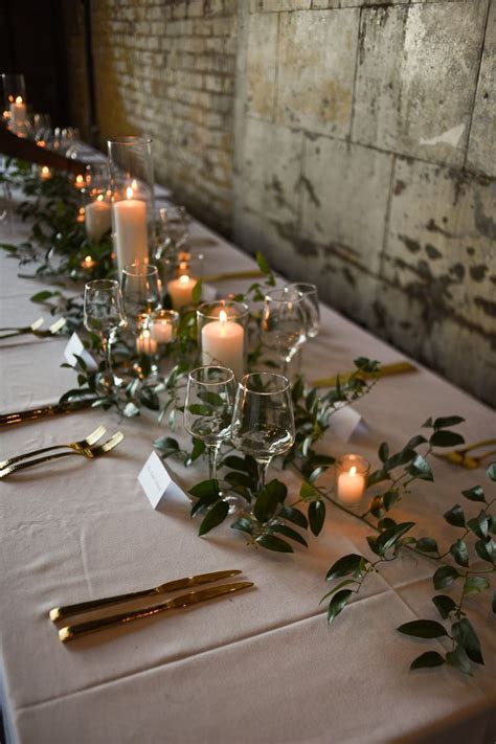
Which is farther from the spot the photo was taken from, the wine glass @ (263, 419) or the white candle @ (131, 230)? Answer: white candle
How far off is pixel (424, 211) from whoever took this picture (m)? Just the number. Answer: 2.28
What is the depth value of the folded paper place card @ (159, 482) (m)? Just the number. Answer: 1.42
